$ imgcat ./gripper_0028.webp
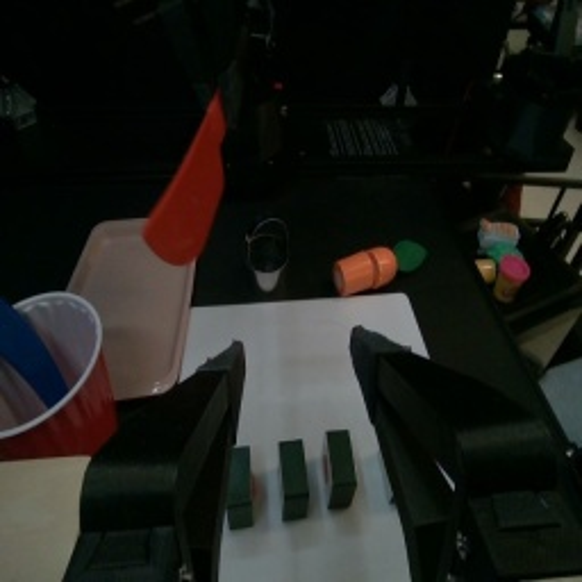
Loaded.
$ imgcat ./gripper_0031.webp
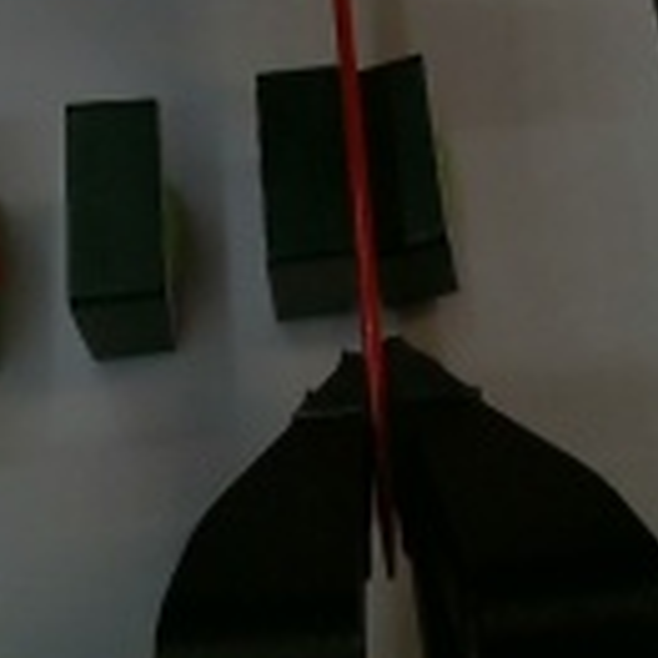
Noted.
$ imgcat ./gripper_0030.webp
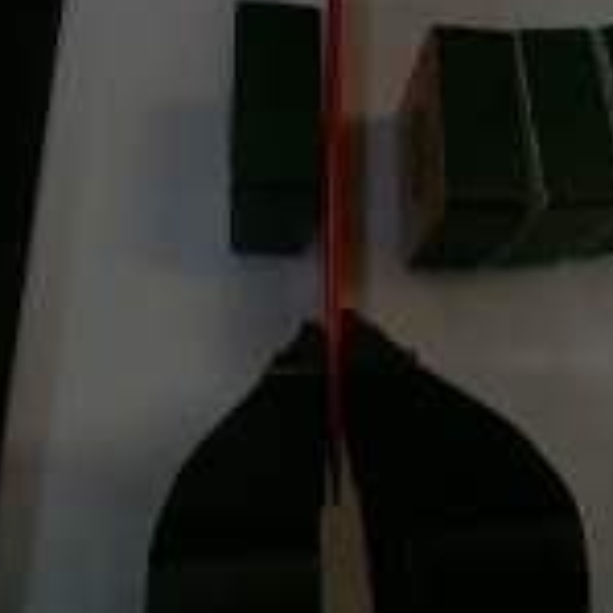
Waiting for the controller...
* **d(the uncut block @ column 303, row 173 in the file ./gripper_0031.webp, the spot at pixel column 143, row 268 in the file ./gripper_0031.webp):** 1.4 in
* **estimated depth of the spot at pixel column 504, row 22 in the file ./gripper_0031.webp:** 8.1 in
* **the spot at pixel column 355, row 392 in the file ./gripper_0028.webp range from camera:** 12.9 in
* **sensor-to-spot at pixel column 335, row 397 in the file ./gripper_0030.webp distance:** 4.9 in
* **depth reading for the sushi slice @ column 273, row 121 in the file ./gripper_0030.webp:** 5.1 in
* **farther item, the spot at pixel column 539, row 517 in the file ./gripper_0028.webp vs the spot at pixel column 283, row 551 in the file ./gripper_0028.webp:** the spot at pixel column 283, row 551 in the file ./gripper_0028.webp
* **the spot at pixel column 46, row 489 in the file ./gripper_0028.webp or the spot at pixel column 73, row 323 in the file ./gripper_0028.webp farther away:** the spot at pixel column 73, row 323 in the file ./gripper_0028.webp
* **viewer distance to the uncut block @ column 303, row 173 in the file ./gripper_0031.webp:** 6.2 in
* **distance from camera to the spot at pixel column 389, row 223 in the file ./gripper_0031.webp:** 6.2 in
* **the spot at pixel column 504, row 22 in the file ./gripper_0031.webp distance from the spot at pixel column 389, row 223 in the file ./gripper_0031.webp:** 3.0 in
